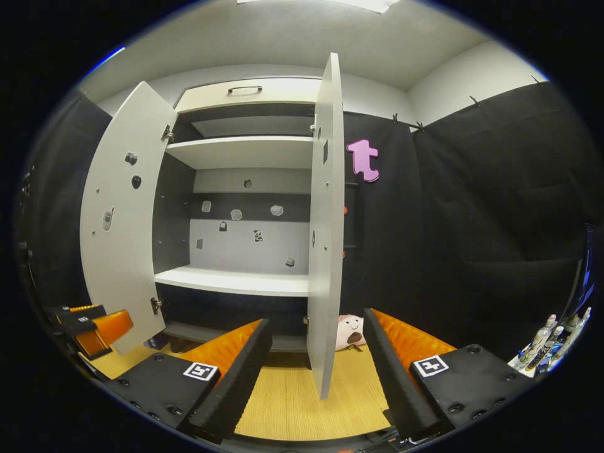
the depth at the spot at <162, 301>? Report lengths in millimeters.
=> The depth is 517 millimeters.
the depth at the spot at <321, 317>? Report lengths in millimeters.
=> The camera is 304 millimeters from the spot at <321, 317>.
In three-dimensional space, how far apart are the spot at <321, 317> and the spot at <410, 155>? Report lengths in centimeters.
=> It's about 133.0 centimeters.
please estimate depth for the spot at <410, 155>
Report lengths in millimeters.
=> It's about 1161 millimeters away.
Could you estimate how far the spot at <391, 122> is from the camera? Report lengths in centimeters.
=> Roughly 121.6 centimeters from the viewpoint.
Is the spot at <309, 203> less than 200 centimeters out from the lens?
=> yep
